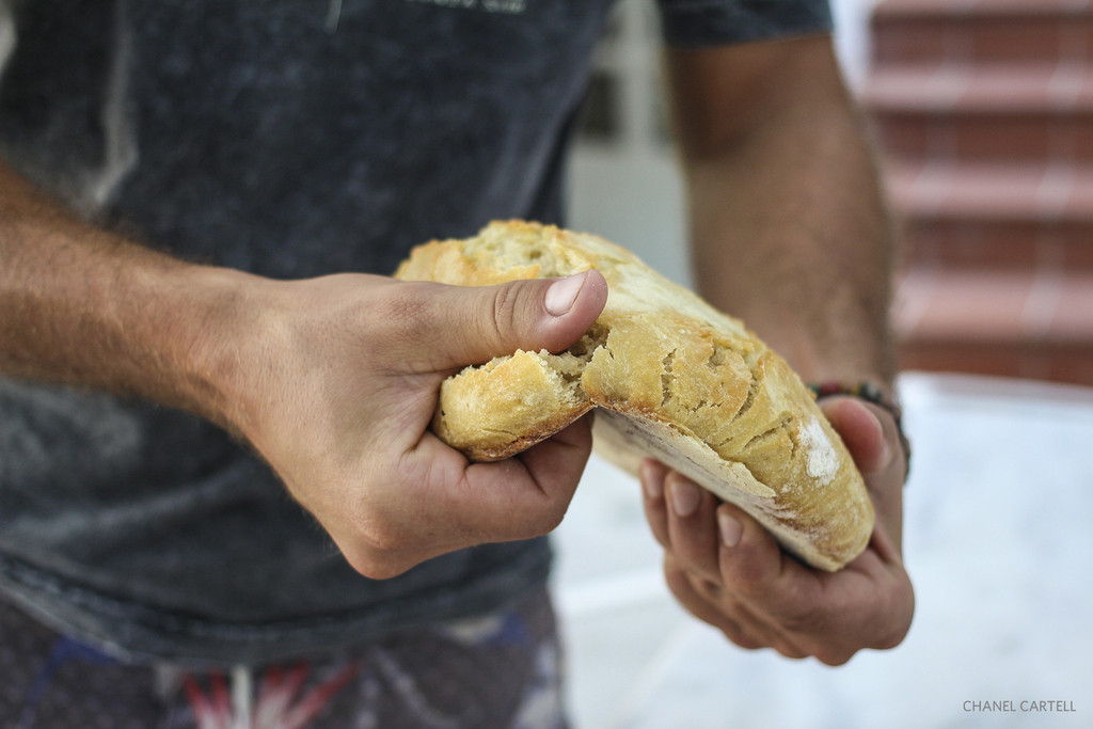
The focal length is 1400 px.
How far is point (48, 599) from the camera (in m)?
0.67
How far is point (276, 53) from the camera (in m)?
0.63
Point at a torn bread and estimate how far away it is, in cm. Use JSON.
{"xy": [651, 392], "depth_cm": 45.6}
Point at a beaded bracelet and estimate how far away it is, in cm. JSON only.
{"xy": [872, 398], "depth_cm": 63.3}
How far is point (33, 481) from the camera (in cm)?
67.6
